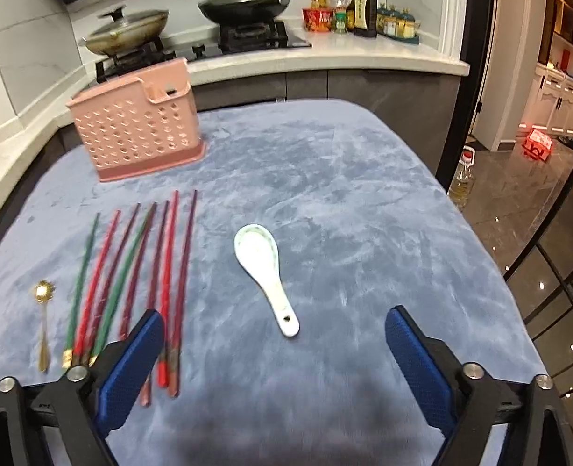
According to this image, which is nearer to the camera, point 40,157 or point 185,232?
point 185,232

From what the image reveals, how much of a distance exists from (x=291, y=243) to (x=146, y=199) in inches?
8.35

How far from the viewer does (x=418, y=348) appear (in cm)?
8.5

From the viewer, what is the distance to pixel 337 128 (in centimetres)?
45.2

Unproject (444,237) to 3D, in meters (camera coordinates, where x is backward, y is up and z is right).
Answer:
(-0.278, -0.005, 0.170)

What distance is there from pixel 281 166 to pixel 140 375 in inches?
12.84

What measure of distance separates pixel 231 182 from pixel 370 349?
0.26m

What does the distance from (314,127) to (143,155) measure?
27.6cm

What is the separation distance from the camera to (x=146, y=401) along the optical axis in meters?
0.18

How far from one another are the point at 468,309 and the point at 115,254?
1.234 ft

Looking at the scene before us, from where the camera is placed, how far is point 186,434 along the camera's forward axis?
0.556ft

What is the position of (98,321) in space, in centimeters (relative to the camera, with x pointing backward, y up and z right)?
(-23.3, -8.8, -18.5)

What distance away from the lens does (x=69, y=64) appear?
81.8 cm

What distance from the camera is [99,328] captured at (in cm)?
23.0

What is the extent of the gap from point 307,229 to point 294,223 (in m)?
0.02

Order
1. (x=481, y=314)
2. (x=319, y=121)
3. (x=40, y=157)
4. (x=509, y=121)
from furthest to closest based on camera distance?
(x=509, y=121) > (x=40, y=157) > (x=319, y=121) > (x=481, y=314)

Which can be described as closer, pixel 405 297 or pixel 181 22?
pixel 405 297

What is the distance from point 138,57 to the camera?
79.2cm

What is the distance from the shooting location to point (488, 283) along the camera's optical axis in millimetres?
236

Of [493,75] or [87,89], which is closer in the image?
[87,89]

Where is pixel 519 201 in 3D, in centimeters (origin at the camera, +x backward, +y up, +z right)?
(-148.2, 21.5, 158.5)

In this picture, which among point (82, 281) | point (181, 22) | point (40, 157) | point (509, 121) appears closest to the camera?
point (82, 281)

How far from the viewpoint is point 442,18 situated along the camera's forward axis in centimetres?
73.0
